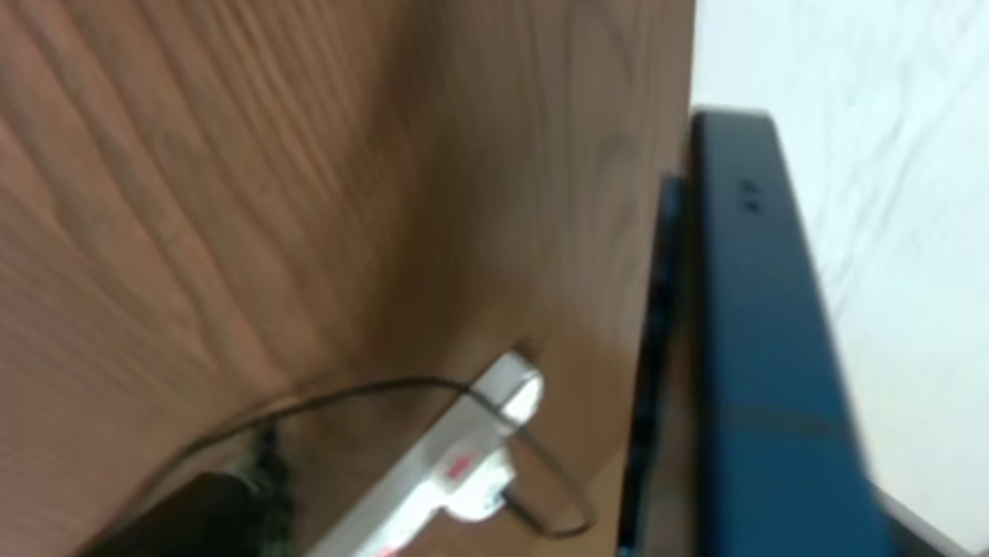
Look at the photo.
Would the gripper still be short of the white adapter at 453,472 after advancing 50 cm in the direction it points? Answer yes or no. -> no
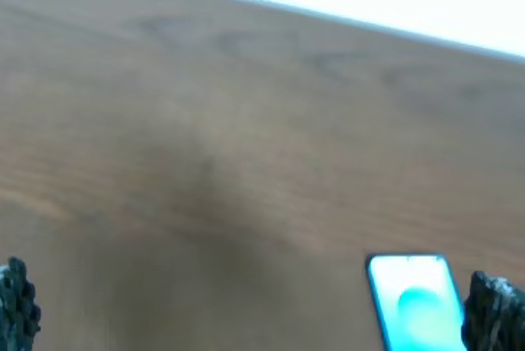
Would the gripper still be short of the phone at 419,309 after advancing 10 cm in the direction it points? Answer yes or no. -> yes
